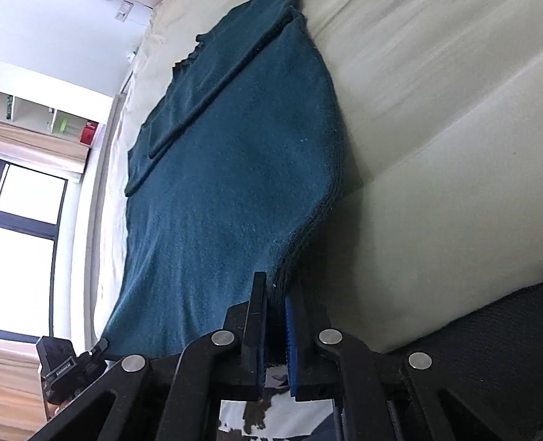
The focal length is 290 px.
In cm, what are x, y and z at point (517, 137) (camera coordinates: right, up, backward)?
(13.4, 4.4, -11.2)

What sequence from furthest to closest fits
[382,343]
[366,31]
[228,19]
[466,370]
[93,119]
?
[93,119], [228,19], [366,31], [382,343], [466,370]

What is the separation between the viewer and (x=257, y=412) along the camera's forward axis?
1.080 ft

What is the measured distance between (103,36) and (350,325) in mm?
2681

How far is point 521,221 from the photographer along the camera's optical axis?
106mm

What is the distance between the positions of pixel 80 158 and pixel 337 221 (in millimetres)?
3013

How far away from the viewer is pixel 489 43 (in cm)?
12.9

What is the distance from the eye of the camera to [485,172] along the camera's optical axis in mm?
127

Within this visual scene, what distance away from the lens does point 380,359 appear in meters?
0.07

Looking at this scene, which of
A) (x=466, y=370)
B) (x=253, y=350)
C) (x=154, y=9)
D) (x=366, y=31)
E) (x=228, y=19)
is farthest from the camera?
(x=154, y=9)

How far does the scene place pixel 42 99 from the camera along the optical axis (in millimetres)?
1805

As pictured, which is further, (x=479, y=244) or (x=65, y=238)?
(x=65, y=238)

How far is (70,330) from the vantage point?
6.664 feet

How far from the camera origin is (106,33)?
176.8 centimetres

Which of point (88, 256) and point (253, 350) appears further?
point (88, 256)

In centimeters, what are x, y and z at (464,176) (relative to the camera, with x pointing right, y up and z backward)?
(10.9, 2.4, -13.8)

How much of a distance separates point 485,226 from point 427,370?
10.0cm

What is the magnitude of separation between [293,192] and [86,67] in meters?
2.52

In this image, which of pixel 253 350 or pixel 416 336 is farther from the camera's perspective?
pixel 416 336

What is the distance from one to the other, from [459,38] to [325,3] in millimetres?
177

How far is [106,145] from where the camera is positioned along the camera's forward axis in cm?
172.4

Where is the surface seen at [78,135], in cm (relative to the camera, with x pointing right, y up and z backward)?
(-195.0, 83.2, -239.0)

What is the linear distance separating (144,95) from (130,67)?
150.0 centimetres
